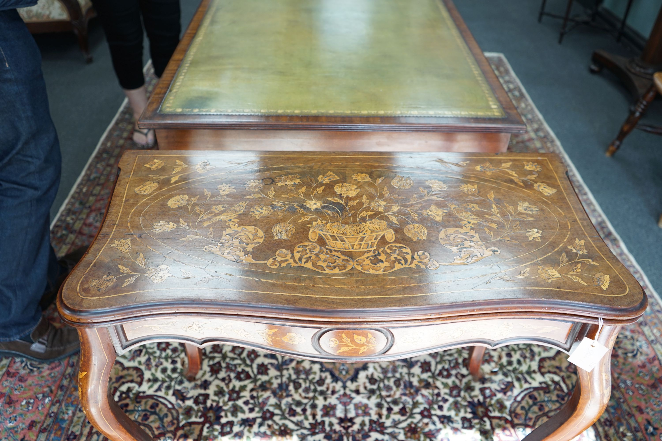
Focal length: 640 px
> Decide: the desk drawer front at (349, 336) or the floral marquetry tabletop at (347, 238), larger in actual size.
the floral marquetry tabletop
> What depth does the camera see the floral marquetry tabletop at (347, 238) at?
1059 mm
